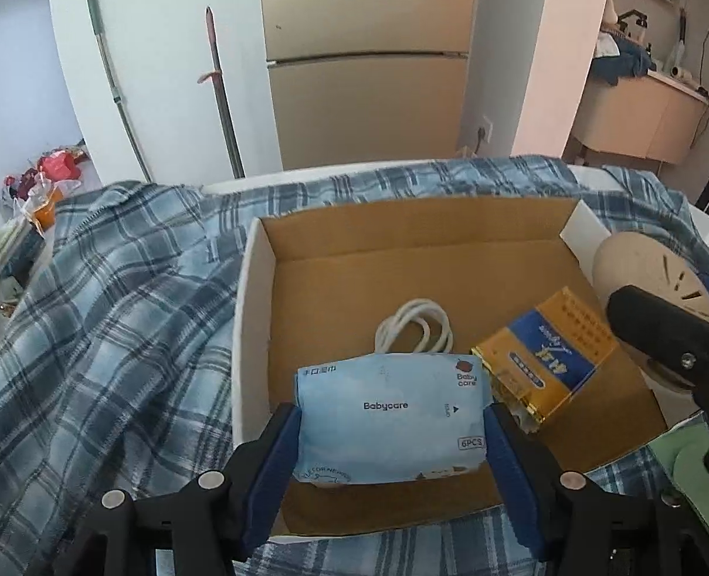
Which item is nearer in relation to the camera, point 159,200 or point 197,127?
point 159,200

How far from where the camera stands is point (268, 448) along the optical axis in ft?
0.287

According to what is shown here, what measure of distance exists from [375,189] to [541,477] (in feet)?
0.886

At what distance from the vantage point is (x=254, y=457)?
83 millimetres

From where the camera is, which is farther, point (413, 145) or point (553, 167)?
point (413, 145)

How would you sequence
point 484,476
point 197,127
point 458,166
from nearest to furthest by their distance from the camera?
point 484,476 → point 458,166 → point 197,127

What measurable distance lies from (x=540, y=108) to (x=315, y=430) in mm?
1273

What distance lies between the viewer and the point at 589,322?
182mm

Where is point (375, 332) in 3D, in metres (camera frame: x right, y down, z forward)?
(0.012, 0.025, 0.202)

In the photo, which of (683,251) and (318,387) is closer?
(318,387)

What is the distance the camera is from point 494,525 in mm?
133

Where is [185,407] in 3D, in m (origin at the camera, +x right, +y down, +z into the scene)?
(-0.097, 0.064, 0.179)

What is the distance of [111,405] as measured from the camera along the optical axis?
155 mm

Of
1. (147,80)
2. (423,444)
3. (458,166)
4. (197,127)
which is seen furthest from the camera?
(197,127)

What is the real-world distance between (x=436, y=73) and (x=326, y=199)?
2.498 feet

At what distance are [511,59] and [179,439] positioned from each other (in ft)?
4.378

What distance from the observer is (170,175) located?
144.0 cm

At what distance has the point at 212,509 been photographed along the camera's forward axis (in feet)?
0.209

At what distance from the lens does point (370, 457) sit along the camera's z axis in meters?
0.111

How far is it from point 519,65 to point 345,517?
4.232 ft

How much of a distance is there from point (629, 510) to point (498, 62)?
4.622ft

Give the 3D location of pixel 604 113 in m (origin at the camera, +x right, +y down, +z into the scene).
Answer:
(0.893, -0.674, 0.978)

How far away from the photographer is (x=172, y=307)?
0.708 feet
